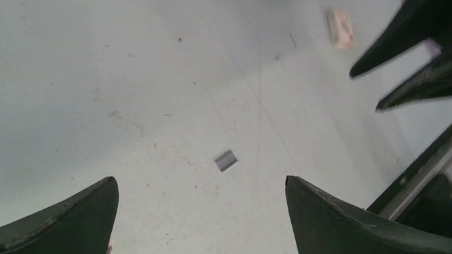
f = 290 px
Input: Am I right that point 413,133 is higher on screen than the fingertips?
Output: yes
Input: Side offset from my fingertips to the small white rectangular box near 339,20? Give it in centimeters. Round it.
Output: right by 21
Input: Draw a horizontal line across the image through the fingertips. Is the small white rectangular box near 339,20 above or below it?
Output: above
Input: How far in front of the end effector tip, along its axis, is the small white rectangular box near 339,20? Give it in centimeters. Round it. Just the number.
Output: 36
